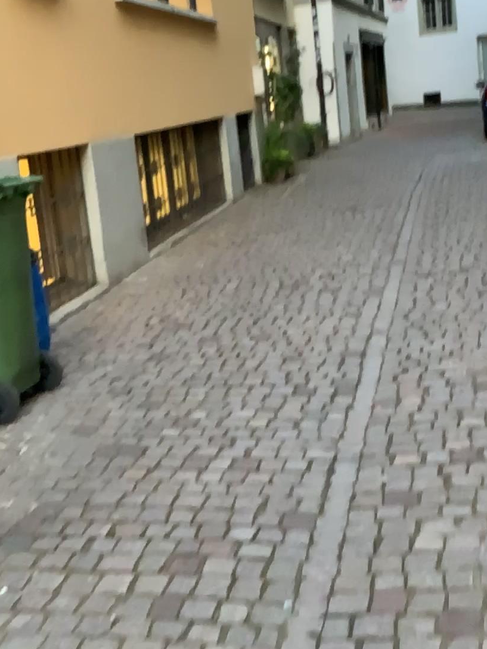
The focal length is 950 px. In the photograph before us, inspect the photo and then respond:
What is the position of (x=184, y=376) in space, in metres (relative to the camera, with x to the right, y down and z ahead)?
(-0.28, 0.24, 4.54)

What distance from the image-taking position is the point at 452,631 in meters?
2.33

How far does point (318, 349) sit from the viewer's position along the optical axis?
4.78m

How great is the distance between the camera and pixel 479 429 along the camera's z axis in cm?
353

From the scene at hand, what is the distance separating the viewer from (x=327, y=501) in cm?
312

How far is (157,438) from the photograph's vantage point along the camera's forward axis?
378cm

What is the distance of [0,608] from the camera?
265 centimetres

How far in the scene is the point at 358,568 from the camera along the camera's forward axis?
8.85ft

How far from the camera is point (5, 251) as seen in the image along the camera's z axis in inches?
161

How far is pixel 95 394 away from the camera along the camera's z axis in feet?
14.4

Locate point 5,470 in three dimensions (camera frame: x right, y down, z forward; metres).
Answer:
(-0.87, 0.53, 3.57)
